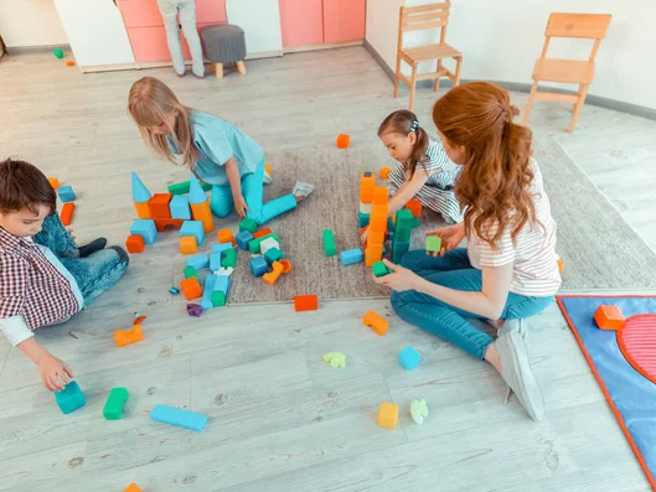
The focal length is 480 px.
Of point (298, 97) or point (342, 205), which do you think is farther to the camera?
point (298, 97)

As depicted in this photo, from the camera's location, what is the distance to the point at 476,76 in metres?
3.48

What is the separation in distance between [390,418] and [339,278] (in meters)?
0.69

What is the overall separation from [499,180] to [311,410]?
0.94 metres

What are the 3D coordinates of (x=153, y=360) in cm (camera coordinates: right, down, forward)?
(-64, 42, 175)

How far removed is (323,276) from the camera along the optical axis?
205cm

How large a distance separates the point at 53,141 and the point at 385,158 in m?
2.13

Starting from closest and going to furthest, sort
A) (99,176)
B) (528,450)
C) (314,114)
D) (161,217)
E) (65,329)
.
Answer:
(528,450), (65,329), (161,217), (99,176), (314,114)

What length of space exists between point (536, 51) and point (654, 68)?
0.70m

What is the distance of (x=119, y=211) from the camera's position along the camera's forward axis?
245cm

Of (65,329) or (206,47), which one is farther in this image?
(206,47)

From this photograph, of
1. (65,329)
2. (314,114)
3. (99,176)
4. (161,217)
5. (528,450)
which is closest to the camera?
(528,450)

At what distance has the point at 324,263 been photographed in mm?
2117

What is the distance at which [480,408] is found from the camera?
1580 millimetres

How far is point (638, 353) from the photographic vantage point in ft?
5.62

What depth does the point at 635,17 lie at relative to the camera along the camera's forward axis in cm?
295

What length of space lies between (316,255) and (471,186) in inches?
39.9

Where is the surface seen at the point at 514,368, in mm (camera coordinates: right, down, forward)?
(603, 398, 1558)

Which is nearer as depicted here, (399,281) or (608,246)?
(399,281)

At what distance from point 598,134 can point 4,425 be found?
3341mm

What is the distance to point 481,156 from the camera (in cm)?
122

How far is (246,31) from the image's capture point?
389 centimetres

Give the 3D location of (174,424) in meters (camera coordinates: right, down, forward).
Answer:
(-0.50, 0.58, 1.55)
